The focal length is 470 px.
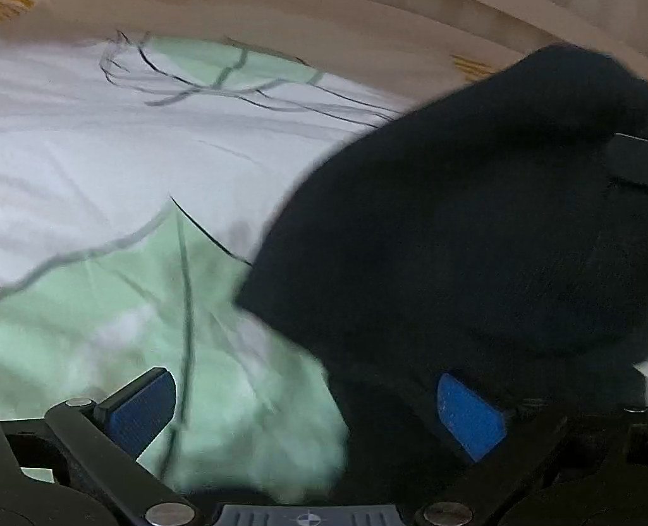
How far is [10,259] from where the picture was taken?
8.68 inches

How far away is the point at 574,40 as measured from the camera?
0.841 metres

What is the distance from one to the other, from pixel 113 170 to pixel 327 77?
1.061 feet

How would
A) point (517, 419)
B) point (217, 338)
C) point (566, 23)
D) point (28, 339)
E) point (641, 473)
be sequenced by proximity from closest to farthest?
point (641, 473) < point (517, 419) < point (28, 339) < point (217, 338) < point (566, 23)

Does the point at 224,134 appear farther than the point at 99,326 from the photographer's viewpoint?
Yes

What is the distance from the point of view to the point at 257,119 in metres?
0.384

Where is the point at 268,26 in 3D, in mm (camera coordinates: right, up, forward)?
(-79, 354, 637)

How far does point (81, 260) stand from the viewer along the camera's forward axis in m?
0.239

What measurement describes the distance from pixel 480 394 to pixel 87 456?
92 millimetres

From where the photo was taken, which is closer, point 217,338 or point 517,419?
point 517,419

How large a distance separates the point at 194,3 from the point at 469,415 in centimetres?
75.7

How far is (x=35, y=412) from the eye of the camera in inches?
6.20

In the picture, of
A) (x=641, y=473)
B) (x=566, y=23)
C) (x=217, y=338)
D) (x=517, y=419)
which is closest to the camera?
(x=641, y=473)

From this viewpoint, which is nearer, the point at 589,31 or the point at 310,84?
the point at 310,84

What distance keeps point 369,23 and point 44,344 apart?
785mm

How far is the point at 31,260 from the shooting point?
0.226 m

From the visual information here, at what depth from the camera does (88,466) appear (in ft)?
0.227

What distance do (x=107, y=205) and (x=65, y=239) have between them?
0.119 feet

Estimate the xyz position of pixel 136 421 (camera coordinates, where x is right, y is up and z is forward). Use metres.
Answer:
(-0.048, -0.041, 0.110)

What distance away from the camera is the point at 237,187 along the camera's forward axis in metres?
0.308

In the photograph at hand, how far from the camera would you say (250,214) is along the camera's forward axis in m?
0.299

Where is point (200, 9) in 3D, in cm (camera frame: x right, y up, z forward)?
(-18.9, 39.7, 64.1)

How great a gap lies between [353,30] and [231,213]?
22.30 inches
